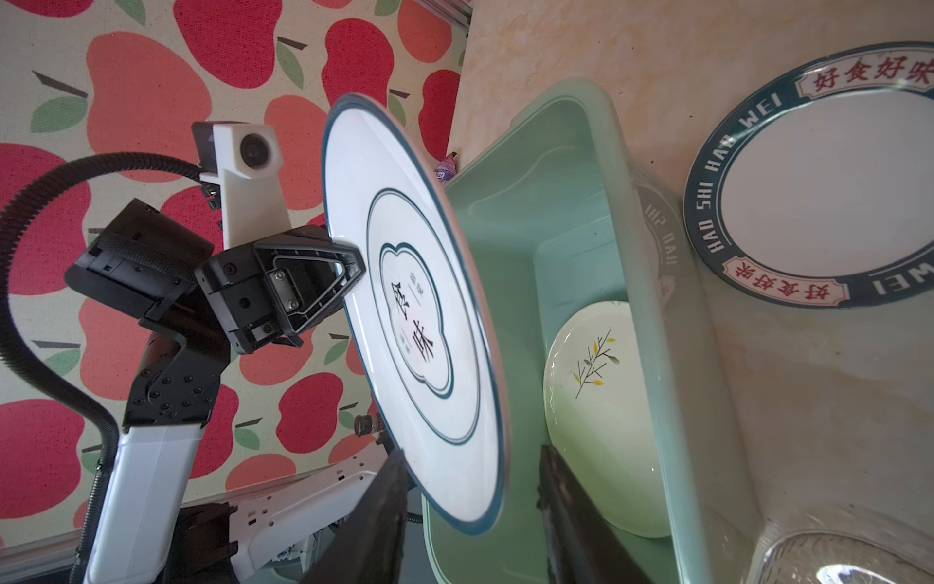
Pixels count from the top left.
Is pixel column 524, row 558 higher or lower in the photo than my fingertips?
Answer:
lower
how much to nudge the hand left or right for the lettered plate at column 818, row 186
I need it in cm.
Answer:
27.7 cm to the right
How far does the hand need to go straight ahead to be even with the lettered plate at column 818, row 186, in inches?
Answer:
8.0 in
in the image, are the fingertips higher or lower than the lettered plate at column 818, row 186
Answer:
lower
